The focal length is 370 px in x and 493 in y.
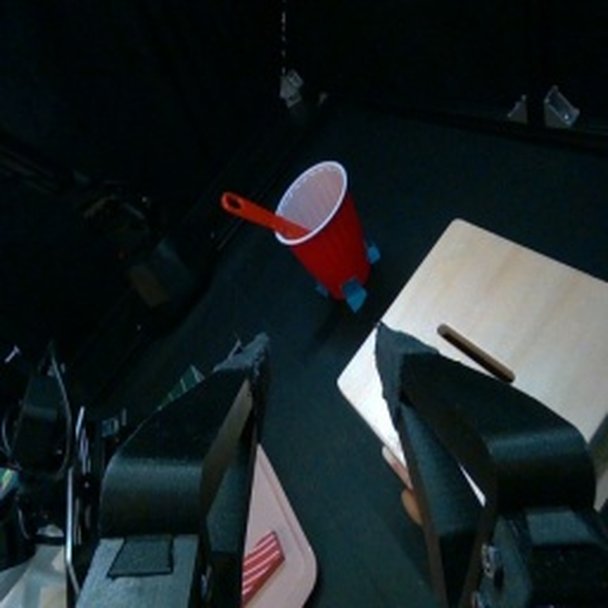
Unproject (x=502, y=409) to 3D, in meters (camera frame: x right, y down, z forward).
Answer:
(0.044, 0.018, 0.084)

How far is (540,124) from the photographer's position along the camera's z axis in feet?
1.130

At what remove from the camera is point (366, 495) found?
301mm

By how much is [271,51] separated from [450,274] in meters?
0.491

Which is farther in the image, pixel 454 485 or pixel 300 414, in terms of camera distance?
pixel 300 414

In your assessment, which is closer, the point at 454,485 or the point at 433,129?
the point at 454,485

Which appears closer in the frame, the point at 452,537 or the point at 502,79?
the point at 452,537

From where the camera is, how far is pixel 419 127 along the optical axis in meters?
0.466

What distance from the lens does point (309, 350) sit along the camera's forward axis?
1.307 ft

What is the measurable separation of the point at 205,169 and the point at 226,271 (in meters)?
0.162

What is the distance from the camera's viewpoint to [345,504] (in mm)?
307

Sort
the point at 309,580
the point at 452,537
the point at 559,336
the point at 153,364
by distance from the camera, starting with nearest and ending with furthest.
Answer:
1. the point at 452,537
2. the point at 559,336
3. the point at 309,580
4. the point at 153,364

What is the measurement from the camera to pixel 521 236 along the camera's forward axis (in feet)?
1.068

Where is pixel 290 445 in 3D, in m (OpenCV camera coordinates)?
(-0.015, 0.103, 0.359)

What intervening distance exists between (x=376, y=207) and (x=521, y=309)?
257mm

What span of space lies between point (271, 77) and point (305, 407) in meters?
0.440

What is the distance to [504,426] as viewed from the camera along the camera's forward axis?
78 mm

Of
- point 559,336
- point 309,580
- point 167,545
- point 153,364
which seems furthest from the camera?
point 153,364

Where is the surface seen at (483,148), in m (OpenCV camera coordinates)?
(0.188, -0.123, 0.394)

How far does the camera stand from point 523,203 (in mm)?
338

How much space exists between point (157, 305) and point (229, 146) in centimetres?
24.0

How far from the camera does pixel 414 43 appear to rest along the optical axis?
0.411 m
